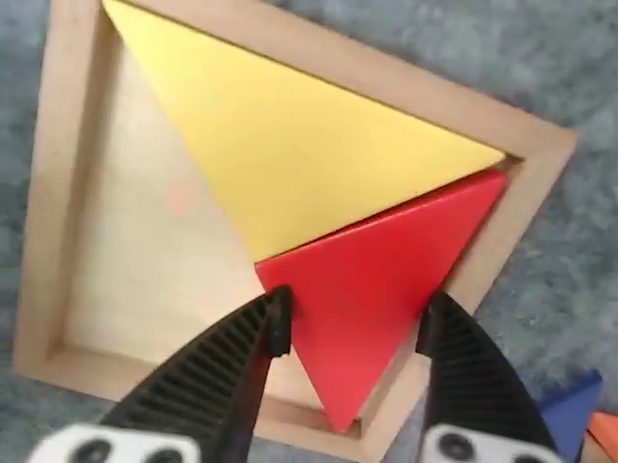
Which object, the red triangle near (371, 280) or the spot at pixel (542, 25), has more distance to the camera? the red triangle near (371, 280)
Estimate depth: the yellow triangle near (290, 155). 110 mm
Compare the depth of the spot at pixel (323, 348) and the spot at pixel (414, 69); which is closer to the camera? the spot at pixel (414, 69)
distance from camera to the wooden tray near (46, 192)? 117 mm
